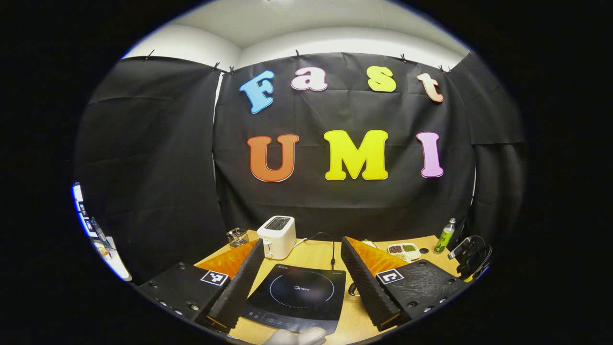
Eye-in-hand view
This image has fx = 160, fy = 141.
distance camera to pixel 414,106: 0.673 m
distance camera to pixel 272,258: 0.565 m
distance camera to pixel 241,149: 0.905 m
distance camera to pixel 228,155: 0.905 m
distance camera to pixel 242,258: 0.099 m
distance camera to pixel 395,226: 0.754 m
